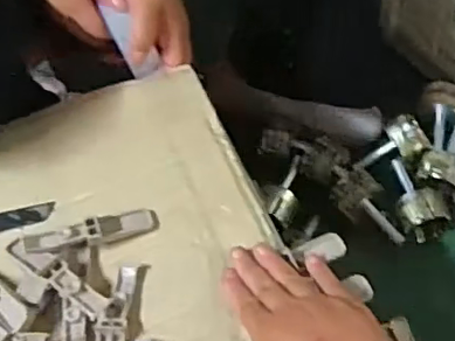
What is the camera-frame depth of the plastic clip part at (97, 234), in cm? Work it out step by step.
Edges: (22, 244), (157, 221)
Physical span across the view ≈ 10.9 cm
Span in the image = √((157 − 22)² + (244 − 221)²) = 137 px
Focal length ≈ 650 px
Depth = focal length × physical span / span in the image = 650 × 10.9 / 137 = 51.7 cm
